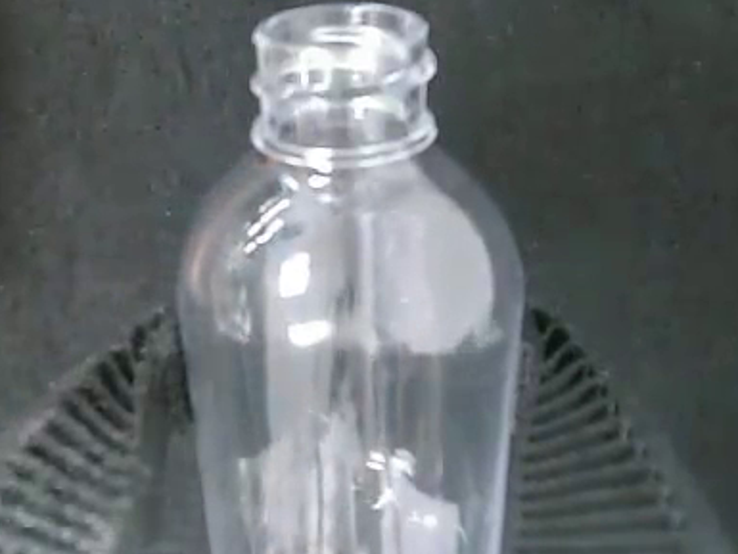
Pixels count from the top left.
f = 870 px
> Which is closer to where the photo was taken from, point (610, 505) or point (50, 271)?
point (610, 505)
> What's the range from the camera to point (22, 386)?
199 mm
> What distance separates point (612, 184) from the camera?
198 mm
> What is the distance between the camera and point (25, 390)?
199 mm
